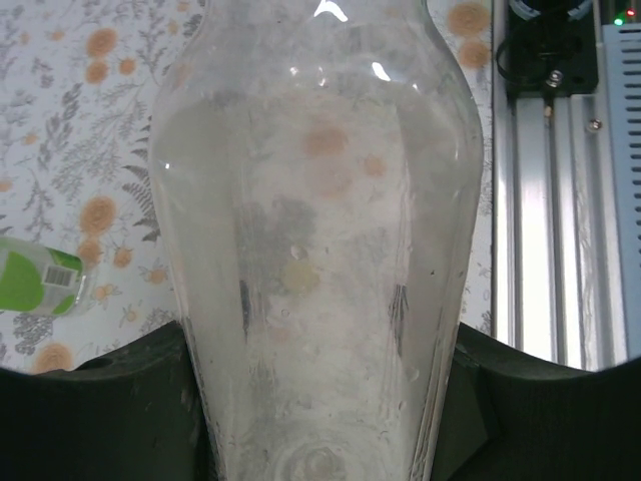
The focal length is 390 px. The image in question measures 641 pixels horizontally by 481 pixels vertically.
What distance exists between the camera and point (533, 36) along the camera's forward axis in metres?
0.341

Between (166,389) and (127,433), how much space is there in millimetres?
13

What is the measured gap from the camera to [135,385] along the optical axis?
2.40 inches

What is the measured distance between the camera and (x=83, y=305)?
1.210 feet

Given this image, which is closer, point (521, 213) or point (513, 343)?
point (513, 343)

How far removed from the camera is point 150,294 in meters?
0.358

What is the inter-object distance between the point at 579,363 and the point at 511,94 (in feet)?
0.744

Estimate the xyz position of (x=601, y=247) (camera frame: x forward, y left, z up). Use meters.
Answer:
(0.299, -0.219, -0.004)

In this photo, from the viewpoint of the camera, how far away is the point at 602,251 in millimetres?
298

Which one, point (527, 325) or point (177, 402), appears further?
point (527, 325)

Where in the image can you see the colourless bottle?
(315, 251)

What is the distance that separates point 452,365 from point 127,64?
19.10 inches

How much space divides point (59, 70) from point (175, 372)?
1.697 ft

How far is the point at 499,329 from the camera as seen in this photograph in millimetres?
297

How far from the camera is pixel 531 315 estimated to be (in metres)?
0.296

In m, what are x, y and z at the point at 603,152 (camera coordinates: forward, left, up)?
(0.316, -0.233, 0.072)

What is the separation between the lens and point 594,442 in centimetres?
4.2

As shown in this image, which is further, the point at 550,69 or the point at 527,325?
the point at 550,69
